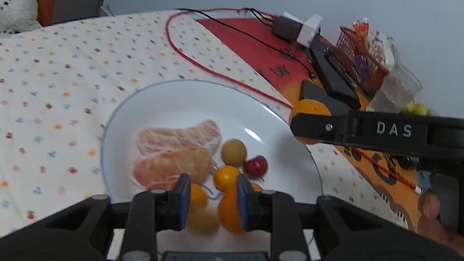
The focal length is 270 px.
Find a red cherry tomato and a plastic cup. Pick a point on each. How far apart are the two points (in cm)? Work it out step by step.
Red cherry tomato: pixel (256, 166), depth ≈ 25.3 cm
Plastic cup: pixel (397, 89), depth ≈ 42.9 cm
Offset in the image plane ≈ 33.3 cm
Depth offset = 42.9 - 25.3 = 17.6 cm
Straight-line distance = √(offset in the image plane² + depth offset²) = √(33.3² + 17.6²) = 37.7 cm
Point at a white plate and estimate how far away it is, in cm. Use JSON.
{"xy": [182, 103], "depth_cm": 28.3}
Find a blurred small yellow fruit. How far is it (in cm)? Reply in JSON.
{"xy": [202, 222], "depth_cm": 20.5}
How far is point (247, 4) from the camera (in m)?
0.964
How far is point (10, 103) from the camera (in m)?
0.224
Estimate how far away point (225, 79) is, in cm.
38.8
